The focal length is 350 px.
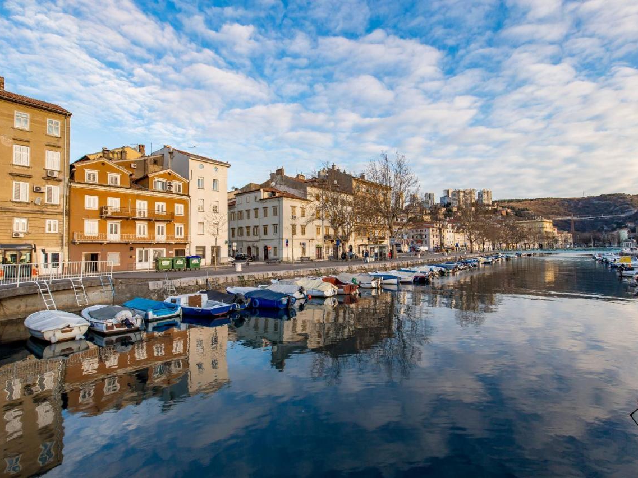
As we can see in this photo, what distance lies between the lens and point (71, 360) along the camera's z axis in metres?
14.6

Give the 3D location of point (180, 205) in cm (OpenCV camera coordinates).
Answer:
(-1607, -391, 4128)

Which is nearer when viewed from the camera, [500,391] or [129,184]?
[500,391]

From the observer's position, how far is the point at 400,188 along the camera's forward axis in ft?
181

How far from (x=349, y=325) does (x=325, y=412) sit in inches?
410

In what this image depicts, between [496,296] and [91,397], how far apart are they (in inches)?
1151

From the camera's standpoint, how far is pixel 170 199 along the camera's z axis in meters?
40.2

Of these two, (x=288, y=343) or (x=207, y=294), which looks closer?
(x=288, y=343)

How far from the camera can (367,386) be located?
429 inches

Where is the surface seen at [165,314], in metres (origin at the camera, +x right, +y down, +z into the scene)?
(-9.40, 4.62, 21.81)

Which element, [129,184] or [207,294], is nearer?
[207,294]

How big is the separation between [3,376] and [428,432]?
1435 centimetres

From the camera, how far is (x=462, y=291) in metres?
33.9

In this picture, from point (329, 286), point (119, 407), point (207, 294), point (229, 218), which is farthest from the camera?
point (229, 218)

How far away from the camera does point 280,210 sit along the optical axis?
53.3 metres

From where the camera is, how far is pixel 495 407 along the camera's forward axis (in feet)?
30.4

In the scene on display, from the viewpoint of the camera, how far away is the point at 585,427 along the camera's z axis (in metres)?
8.15

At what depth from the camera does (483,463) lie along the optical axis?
6.89m

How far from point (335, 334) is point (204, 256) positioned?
30407 millimetres

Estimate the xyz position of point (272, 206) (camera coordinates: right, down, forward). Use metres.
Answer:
(-7.17, -5.05, 54.51)

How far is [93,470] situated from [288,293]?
2001 cm

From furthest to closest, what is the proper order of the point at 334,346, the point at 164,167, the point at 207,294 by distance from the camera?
1. the point at 164,167
2. the point at 207,294
3. the point at 334,346

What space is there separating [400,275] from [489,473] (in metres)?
35.3
